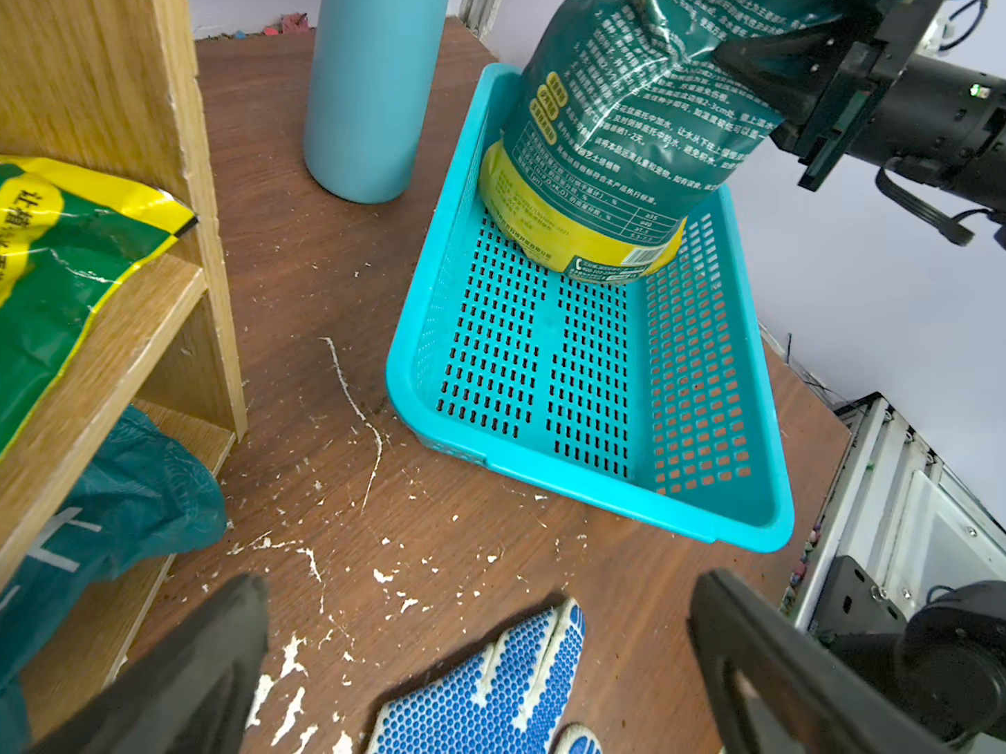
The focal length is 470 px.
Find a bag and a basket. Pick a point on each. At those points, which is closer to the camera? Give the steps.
Bag: at (629, 127), depth ≈ 32.7 cm
Basket: at (597, 389), depth ≈ 41.8 cm
Compare the depths: 32.7 < 41.8
Answer: bag
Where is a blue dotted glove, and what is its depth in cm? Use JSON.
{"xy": [491, 709], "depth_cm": 26.2}
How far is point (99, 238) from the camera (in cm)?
13.2
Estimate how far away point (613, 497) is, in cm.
25.1
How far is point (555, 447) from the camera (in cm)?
37.7
